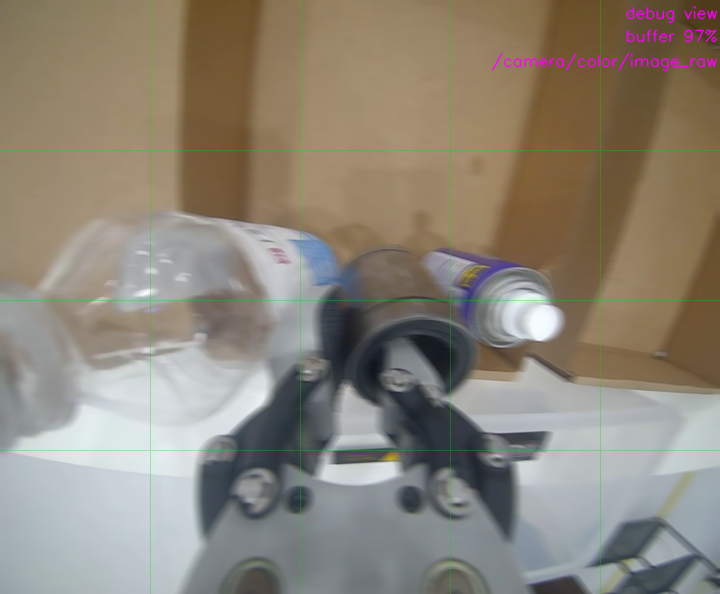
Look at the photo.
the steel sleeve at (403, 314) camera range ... 4.1 in
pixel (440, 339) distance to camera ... 4.7 in
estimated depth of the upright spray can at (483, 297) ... 5.2 in
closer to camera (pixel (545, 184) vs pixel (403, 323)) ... pixel (403, 323)
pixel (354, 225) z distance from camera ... 8.0 in
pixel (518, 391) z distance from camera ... 7.5 in
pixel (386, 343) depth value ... 4.3 in
